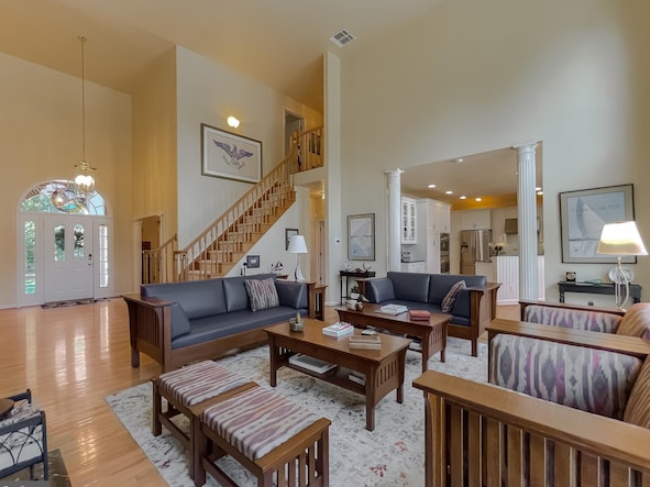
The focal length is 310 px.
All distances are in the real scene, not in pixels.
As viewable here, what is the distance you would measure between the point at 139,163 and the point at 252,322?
615 centimetres

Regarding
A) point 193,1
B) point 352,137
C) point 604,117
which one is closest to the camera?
point 604,117

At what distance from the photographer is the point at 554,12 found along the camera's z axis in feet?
14.5

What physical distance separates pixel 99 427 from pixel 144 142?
6.80 m

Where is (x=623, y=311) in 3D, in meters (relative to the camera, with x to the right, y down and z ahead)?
(2.35, 0.54, 2.55)

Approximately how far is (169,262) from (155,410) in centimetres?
473

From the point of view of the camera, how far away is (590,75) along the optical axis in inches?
165

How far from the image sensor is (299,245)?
480cm

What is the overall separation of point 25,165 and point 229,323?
6516 mm

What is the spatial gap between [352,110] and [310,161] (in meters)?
1.64

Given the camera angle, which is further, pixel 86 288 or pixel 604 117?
pixel 86 288

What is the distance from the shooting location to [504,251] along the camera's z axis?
9.15 m

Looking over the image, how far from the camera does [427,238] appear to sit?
7498mm

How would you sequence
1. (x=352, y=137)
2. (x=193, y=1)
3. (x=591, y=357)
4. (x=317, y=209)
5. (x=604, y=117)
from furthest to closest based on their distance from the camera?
(x=317, y=209) → (x=352, y=137) → (x=193, y=1) → (x=604, y=117) → (x=591, y=357)

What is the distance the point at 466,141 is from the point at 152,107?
6498mm

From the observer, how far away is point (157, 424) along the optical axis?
6.49ft

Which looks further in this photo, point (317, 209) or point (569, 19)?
point (317, 209)

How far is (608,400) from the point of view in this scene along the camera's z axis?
1517 millimetres

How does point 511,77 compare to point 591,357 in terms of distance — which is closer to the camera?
point 591,357

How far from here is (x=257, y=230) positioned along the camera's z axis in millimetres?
6791

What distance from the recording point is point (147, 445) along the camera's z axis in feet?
6.24

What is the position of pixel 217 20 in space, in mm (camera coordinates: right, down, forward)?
(-1915, -3948, 5508)

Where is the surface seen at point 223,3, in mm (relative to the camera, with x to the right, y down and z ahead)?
(-1691, -3985, 5183)
